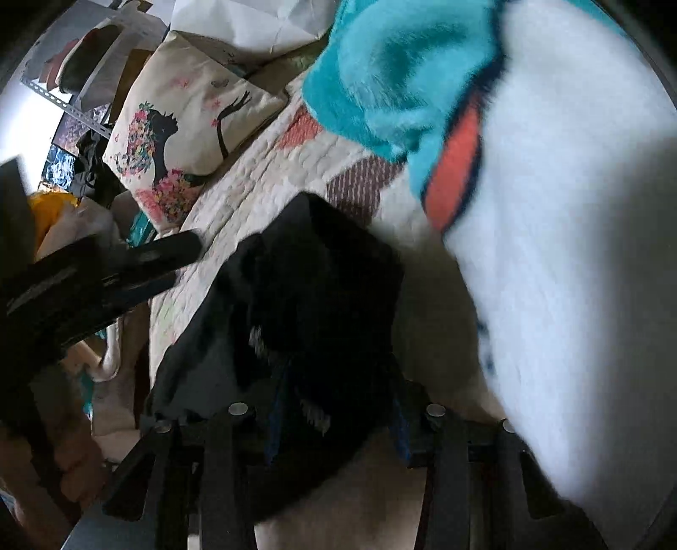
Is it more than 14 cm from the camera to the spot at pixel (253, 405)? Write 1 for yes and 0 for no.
0
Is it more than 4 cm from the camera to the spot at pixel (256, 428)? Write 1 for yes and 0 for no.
1
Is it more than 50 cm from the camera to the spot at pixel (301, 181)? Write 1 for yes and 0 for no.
0
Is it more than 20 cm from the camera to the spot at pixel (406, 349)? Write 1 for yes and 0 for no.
0
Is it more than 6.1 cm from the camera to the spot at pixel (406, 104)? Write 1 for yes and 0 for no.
1
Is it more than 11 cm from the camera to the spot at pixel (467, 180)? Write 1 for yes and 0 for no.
0
